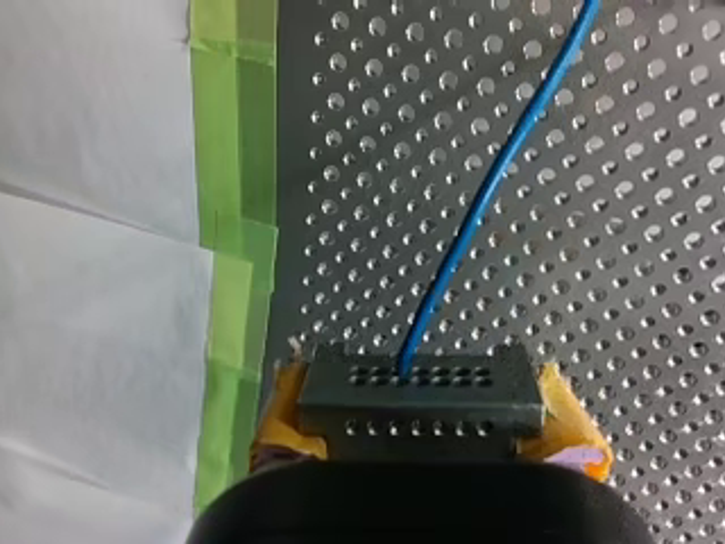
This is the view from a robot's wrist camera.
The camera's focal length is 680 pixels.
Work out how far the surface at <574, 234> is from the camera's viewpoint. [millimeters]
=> About 365 mm.
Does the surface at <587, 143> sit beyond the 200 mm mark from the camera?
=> Yes
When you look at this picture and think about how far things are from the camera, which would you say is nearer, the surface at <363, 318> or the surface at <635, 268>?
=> The surface at <635, 268> is nearer the lens.
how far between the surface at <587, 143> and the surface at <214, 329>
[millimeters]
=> I'd say 265 mm.
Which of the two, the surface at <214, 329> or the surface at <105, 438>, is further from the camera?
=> That's the surface at <105, 438>.
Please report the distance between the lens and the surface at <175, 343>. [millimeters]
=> Looks like 480 mm.
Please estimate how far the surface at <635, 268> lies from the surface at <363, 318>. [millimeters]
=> Roughly 163 mm in a straight line.
